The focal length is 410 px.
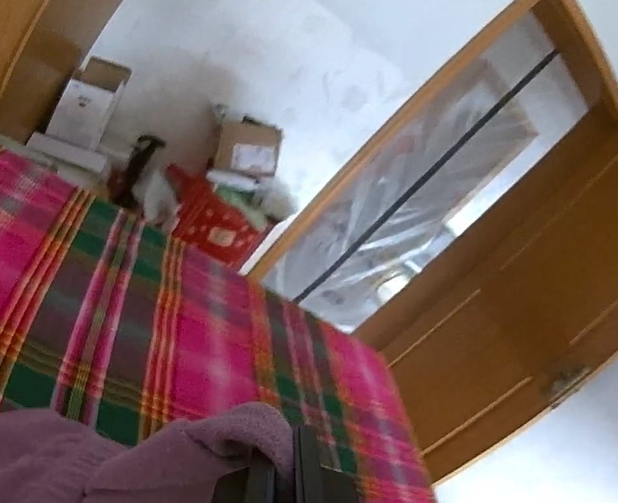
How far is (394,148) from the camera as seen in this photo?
1.733m

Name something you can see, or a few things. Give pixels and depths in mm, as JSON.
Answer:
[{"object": "bed cover", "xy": [29, 288], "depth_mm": 298}]

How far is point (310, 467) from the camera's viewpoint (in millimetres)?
87

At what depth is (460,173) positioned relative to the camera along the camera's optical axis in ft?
6.058

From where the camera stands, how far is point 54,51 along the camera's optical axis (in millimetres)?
756

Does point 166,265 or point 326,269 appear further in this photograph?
point 326,269

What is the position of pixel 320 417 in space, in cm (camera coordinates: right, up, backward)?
(1.5, -19.7, -45.6)

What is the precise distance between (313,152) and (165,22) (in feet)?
2.216

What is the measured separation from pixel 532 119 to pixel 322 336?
176.1 centimetres

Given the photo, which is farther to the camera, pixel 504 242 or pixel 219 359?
pixel 504 242

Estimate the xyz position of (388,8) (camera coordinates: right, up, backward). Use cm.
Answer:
(26.3, 81.1, -114.7)

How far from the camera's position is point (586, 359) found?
1117mm

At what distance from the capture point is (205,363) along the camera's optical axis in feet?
1.289

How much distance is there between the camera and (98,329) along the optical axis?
0.325m

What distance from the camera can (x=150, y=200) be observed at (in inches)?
48.34

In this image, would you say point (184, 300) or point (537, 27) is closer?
point (184, 300)

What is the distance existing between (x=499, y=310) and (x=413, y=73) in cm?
98.4

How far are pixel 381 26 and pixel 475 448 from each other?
4.898ft
